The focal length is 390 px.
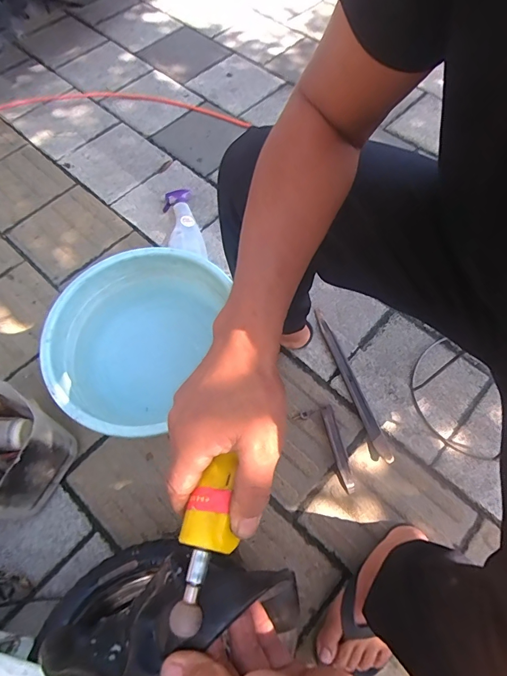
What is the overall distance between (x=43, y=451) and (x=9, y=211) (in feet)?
2.284

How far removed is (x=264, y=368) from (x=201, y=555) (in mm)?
148

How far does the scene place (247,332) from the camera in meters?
0.299

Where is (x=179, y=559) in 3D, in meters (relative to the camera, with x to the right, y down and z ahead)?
(-0.059, 0.178, 0.312)

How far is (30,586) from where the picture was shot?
2.153 ft

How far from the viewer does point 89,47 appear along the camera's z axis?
1275 millimetres

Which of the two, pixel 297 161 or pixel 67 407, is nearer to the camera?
pixel 297 161

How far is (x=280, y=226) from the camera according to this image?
1.040 ft

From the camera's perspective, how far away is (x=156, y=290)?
32.72 inches

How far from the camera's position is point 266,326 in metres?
0.306

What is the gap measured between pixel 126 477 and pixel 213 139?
94.3cm

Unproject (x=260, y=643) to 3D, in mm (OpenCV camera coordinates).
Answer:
(5, 230, 293)

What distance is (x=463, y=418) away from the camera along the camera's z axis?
0.784m

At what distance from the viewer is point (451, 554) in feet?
1.642

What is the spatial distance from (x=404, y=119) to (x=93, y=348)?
663 mm

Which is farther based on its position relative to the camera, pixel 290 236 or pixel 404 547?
pixel 404 547

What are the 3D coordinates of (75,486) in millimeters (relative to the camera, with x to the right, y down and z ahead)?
(-339, 282, 738)

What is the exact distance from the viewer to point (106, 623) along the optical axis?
360 millimetres

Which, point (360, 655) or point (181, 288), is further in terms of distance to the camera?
point (181, 288)

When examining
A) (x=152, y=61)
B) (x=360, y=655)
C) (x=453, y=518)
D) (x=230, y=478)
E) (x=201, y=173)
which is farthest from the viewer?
(x=152, y=61)

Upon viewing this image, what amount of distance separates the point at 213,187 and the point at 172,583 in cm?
95.9

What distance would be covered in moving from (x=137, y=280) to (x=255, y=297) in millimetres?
569

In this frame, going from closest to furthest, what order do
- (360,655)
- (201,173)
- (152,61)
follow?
(360,655), (201,173), (152,61)
